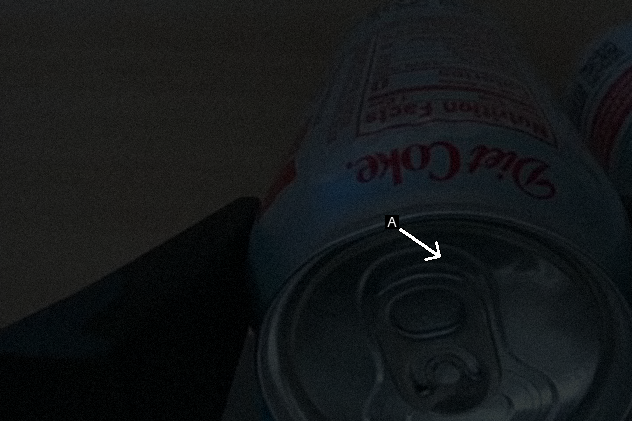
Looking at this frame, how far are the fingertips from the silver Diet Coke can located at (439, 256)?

1.3 inches

